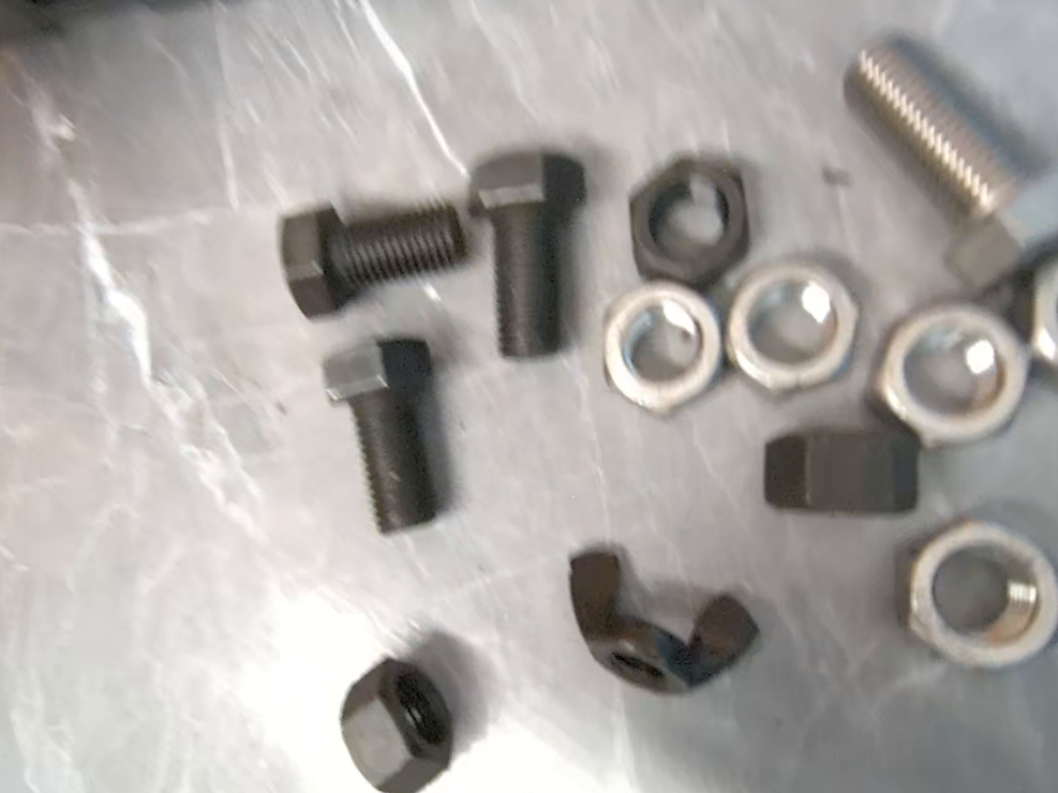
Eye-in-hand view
Question: In Hebrew reading order, which of the black hex nut at (x=831, y=469) or the silver bolt at (x=1024, y=202) would be read first?
Answer: the silver bolt

Question: With zero at the image's left edge, would a horizontal ruler reading at the black hex nut at (x=831, y=469) exceed one at the silver bolt at (x=1024, y=202)?
Answer: no

